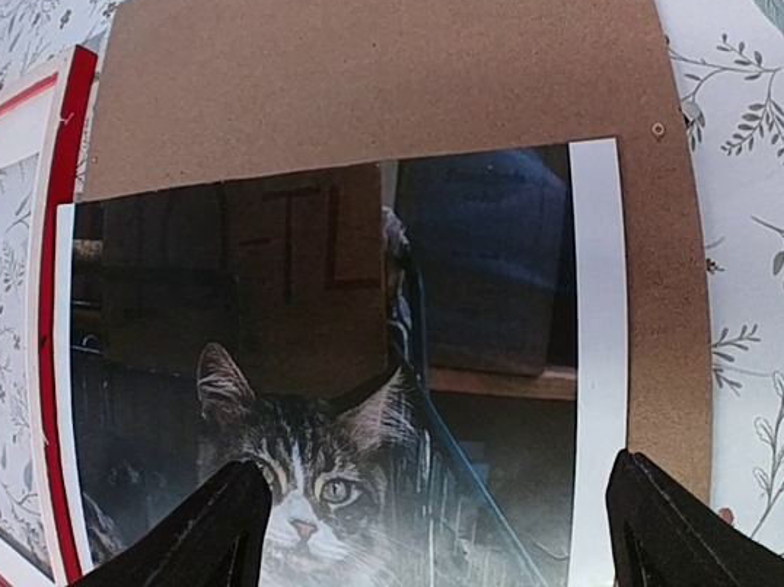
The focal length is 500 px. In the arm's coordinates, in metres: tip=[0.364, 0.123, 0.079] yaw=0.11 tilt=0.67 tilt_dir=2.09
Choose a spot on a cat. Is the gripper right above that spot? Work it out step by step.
Cat: at (319, 455)
Going straight down, the gripper lands at: (496, 422)
Error right in the picture ~ -0.067 m
Error up in the picture ~ -0.017 m
Picture right, in the arm's axes = (cos(yaw), sin(yaw)) = (cos(0.11), sin(0.11)) = (0.994, 0.110)
Picture up, in the arm's axes = (-sin(yaw), cos(yaw)) = (-0.110, 0.994)
Move = error right * picture right + error up * picture up = -0.067 * (0.994, 0.110) + (-0.017) * (-0.110, 0.994) = (-0.065, -0.024) m
Goal = tip + move = (0.364, 0.123) + (-0.065, -0.024) = (0.299, 0.099) m
Distance to move = sqrt((-0.065)**2 + (-0.024)**2) = 0.069 m
Lined up (within 0.02 m)? 0.069 >= 0.02, so no
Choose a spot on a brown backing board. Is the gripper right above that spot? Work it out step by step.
Brown backing board: at (411, 22)
Going straight down, the gripper lands at: (496, 422)
Error right in the picture ~ -0.026 m
Error up in the picture ~ 0.153 m
Picture right, in the arm's axes = (cos(yaw), sin(yaw)) = (cos(0.11), sin(0.11)) = (0.994, 0.110)
Picture up, in the arm's axes = (-sin(yaw), cos(yaw)) = (-0.110, 0.994)
Move = error right * picture right + error up * picture up = -0.026 * (0.994, 0.110) + 0.153 * (-0.110, 0.994) = (-0.043, 0.149) m
Goal = tip + move = (0.364, 0.123) + (-0.043, 0.149) = (0.321, 0.272) m
Distance to move = sqrt((-0.043)**2 + 0.149**2) = 0.155 m
Lined up (within 0.02 m)? 0.155 >= 0.02, so no
